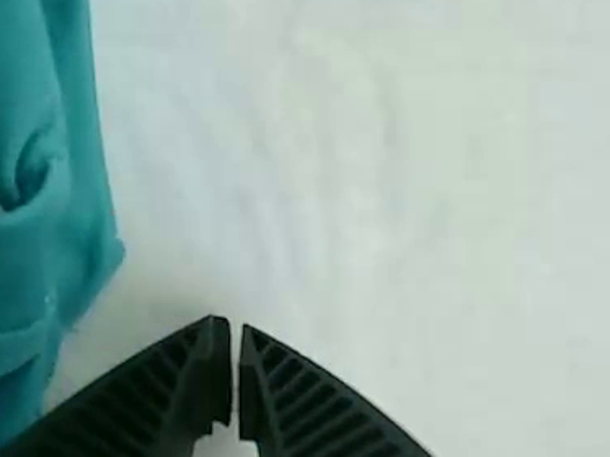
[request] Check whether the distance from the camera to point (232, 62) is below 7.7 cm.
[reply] no
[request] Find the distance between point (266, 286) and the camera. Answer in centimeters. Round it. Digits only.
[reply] 15
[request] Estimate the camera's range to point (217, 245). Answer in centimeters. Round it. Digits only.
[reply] 15
